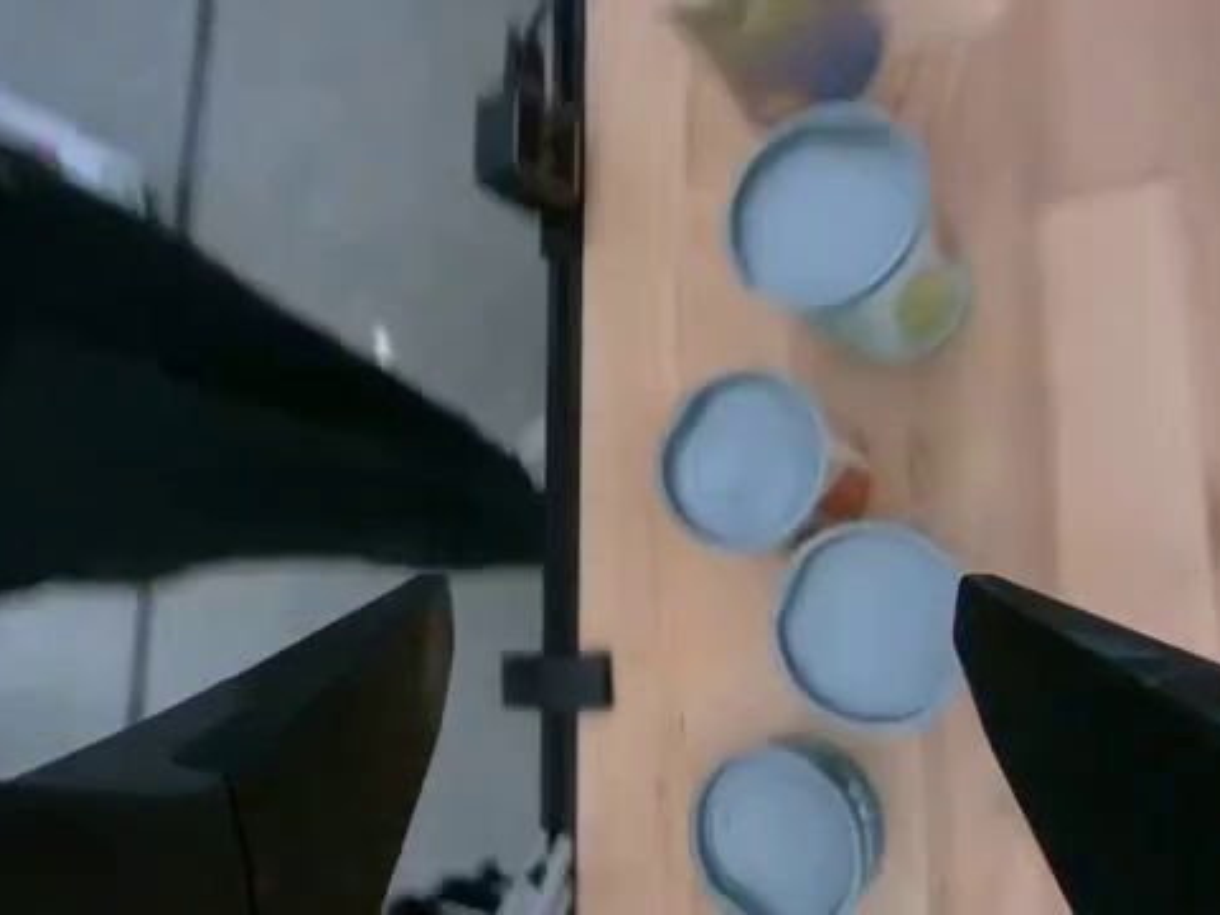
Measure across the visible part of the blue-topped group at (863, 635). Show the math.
True span ≈ 5.9 cm
Opposite edges: (857, 719), (873, 521)
Span in pixels = √((873 - 857)² + (719 - 521)²) = 199 px
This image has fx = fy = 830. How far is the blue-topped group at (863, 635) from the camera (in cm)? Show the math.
Depth = focal length · true span / span in pixels = 830 · 5.9 / 199 = 24.6 cm
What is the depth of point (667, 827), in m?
0.324
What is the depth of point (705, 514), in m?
0.274
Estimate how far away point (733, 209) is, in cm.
25.6
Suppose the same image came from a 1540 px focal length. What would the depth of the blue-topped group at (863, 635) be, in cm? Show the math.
Depth = focal length · true span / span in pixels = 1540 · 5.9 / 199 = 45.7 cm
